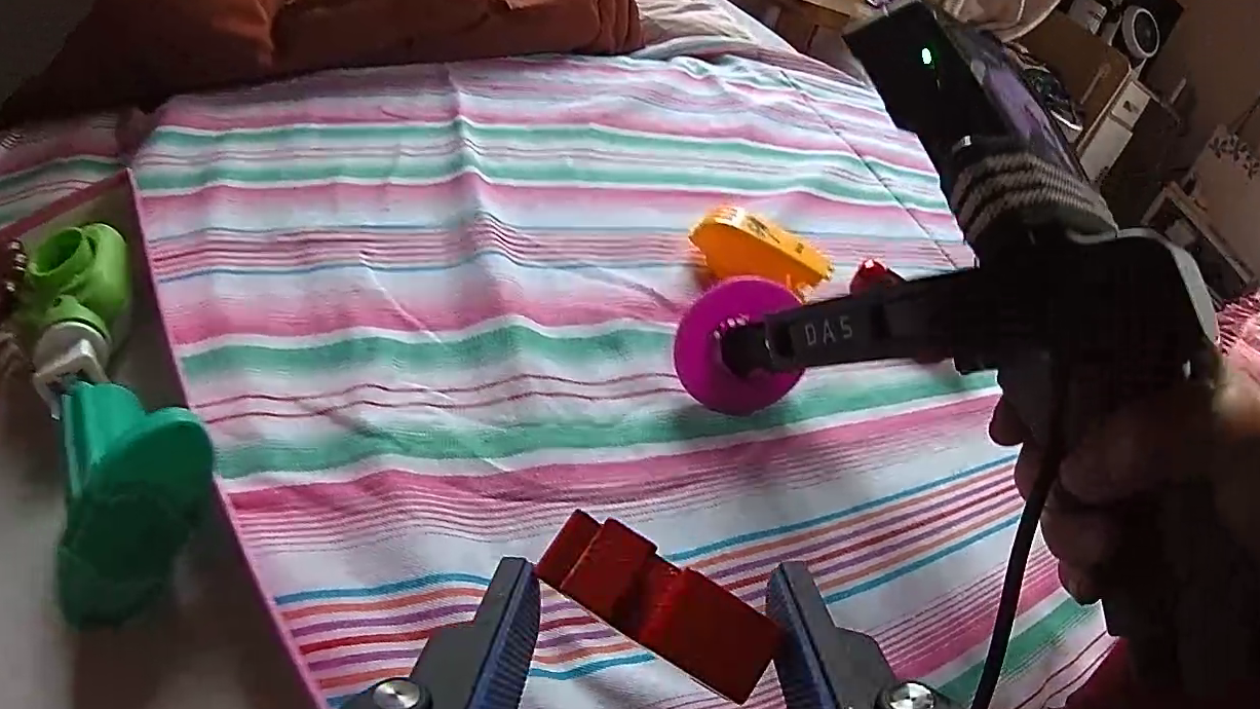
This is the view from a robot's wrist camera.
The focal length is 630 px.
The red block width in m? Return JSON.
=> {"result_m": 0.015}
